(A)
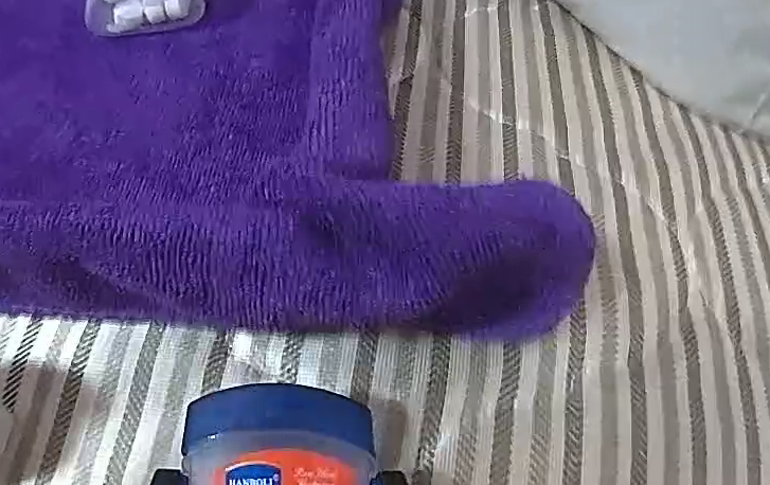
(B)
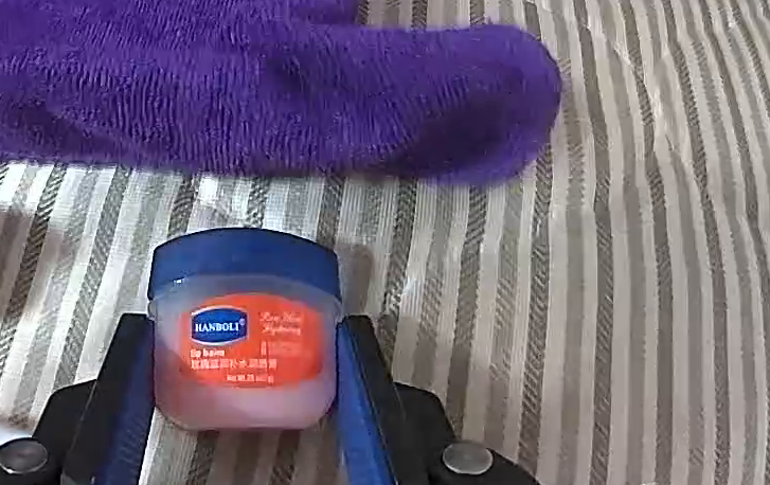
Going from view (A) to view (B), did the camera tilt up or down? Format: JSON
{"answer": "down"}
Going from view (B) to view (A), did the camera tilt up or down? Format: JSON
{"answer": "up"}
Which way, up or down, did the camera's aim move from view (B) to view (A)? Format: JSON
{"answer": "up"}
